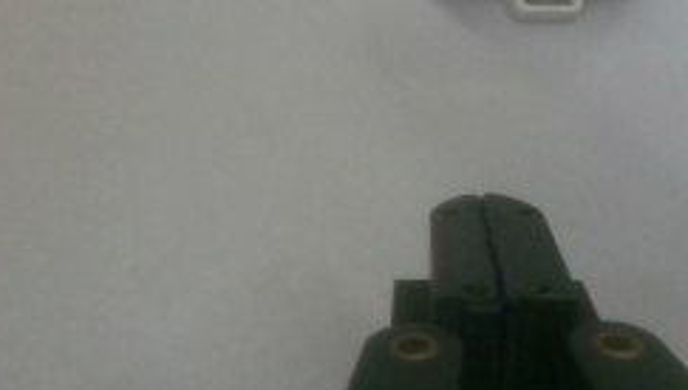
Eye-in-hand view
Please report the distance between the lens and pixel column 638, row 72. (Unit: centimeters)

It's 18 centimeters away.

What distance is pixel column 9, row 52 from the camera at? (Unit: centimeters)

I'd say 19 centimeters.

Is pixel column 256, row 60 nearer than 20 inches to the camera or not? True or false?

True

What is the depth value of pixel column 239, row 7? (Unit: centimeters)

Somewhere near 20 centimeters.

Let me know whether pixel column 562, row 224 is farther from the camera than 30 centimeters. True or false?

False

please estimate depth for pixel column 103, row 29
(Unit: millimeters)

Around 195 millimeters.

